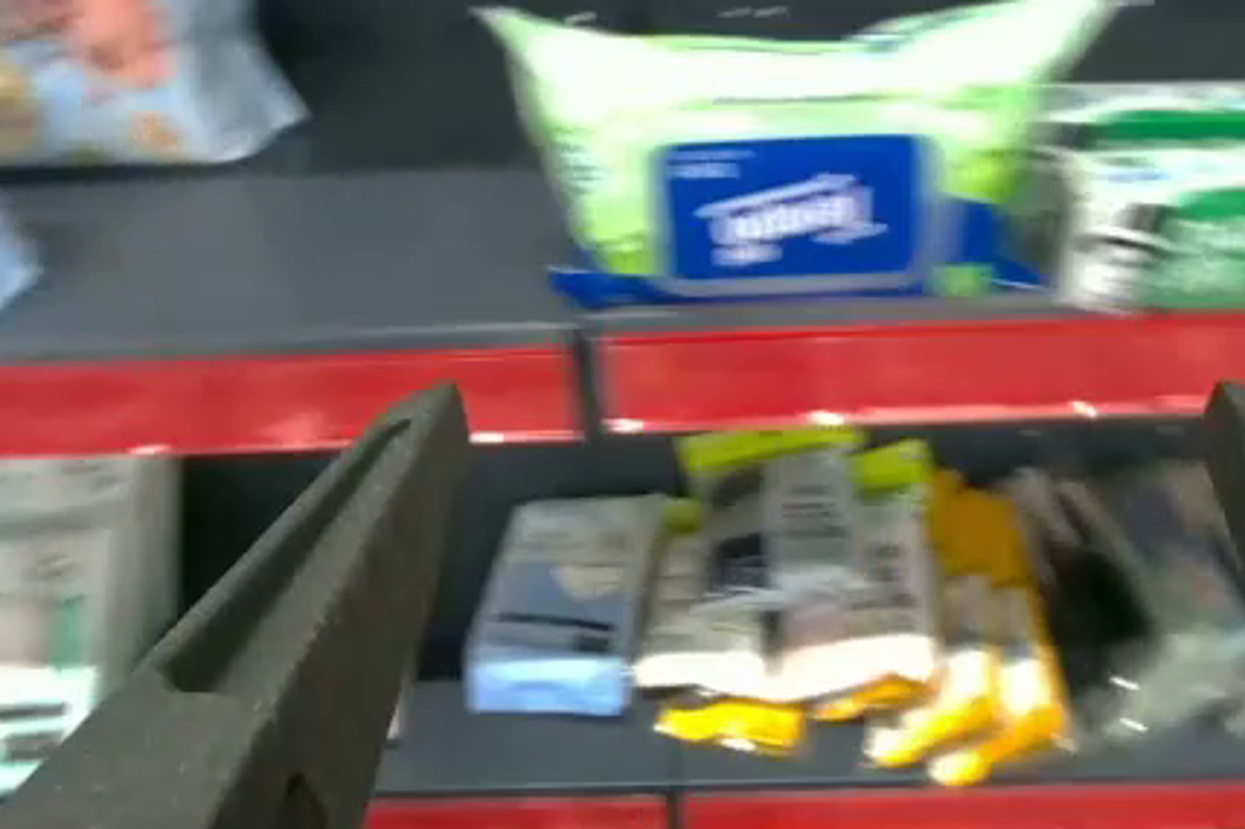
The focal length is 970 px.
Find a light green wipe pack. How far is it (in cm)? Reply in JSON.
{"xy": [775, 170], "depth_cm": 33.5}
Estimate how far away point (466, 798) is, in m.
0.694
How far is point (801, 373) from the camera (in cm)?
38.2
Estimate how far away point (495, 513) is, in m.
0.863
